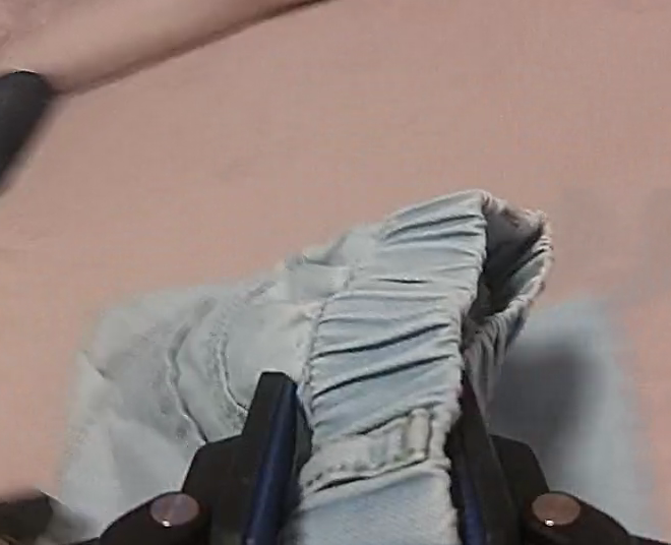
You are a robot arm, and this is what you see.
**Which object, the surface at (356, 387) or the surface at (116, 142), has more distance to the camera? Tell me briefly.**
The surface at (116, 142) lies farther out.

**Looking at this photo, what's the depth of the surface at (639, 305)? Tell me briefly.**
It's 24.6 cm away.

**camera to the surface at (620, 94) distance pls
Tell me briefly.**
Depth: 35.1 cm.

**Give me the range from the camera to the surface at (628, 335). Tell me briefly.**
23.8 cm from the camera.

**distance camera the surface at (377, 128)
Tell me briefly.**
It's about 42.5 cm away.

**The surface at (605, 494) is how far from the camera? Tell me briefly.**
About 19.6 cm from the camera.

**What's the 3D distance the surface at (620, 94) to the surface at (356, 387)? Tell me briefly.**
Best guess: 32.0 cm.

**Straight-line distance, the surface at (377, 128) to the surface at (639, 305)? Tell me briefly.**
Best guess: 23.5 cm.

